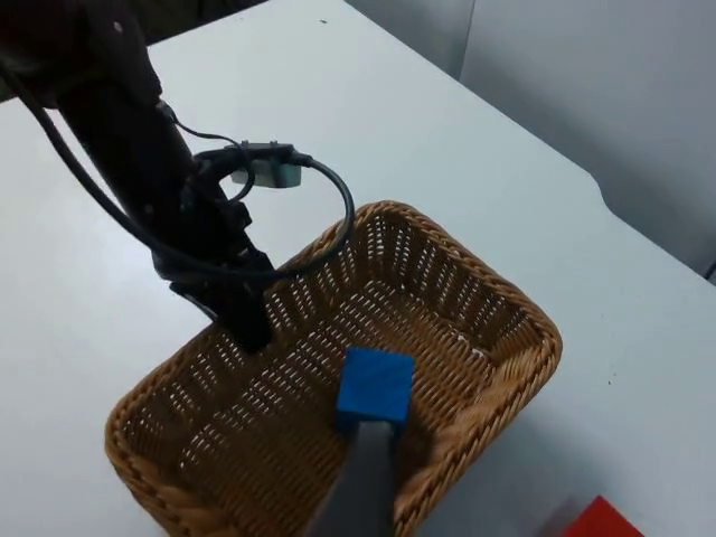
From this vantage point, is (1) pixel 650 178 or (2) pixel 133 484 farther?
(1) pixel 650 178

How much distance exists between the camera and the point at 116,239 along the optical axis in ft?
2.143

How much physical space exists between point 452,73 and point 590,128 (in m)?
0.227

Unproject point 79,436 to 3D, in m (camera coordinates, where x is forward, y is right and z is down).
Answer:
(0.531, -0.214, 0.115)

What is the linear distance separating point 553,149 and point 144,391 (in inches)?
20.97

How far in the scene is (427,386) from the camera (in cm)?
56.2

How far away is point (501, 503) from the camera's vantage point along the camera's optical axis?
52.1 cm

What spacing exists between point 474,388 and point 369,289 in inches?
5.21

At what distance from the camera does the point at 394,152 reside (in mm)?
756

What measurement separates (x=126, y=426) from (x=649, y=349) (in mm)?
447

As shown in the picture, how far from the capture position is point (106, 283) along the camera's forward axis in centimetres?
62.2

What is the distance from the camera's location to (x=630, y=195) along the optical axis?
0.767 metres

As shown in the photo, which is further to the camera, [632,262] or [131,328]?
[632,262]

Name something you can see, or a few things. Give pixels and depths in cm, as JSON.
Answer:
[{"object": "cube", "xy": [375, 386], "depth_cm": 47.5}]

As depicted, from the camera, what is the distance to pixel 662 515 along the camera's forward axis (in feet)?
1.722

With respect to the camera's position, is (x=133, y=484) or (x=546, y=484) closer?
(x=133, y=484)

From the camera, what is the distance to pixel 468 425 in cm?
48.5

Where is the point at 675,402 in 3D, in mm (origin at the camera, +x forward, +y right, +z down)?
(586, 271, 97)
